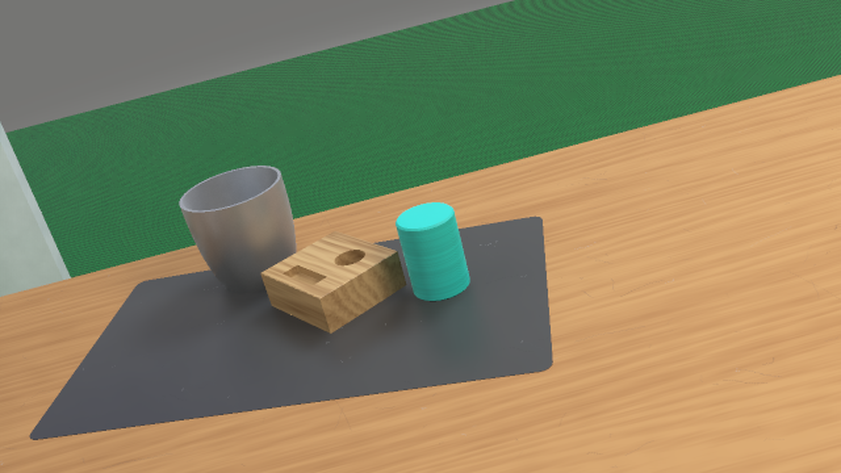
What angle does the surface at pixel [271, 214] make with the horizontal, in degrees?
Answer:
approximately 88 deg
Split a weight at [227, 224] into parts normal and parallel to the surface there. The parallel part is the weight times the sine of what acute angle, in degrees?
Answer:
approximately 89 deg
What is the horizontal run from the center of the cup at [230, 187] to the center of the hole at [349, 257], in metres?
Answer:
approximately 0.11 m
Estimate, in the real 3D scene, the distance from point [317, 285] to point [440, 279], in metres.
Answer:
approximately 0.09 m
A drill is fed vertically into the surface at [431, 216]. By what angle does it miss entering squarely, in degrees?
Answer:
approximately 0 deg
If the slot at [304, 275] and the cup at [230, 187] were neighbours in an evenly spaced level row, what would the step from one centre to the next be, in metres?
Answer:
approximately 0.09 m
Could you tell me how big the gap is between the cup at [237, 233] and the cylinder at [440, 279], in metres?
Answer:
approximately 0.11 m
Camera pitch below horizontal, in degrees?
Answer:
approximately 25 deg
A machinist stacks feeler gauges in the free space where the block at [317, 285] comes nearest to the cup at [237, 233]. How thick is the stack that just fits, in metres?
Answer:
approximately 0.02 m
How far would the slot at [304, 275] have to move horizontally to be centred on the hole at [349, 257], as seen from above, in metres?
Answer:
approximately 0.03 m
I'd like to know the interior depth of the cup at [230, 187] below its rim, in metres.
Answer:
approximately 0.07 m
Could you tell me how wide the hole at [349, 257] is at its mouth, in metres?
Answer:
approximately 0.02 m
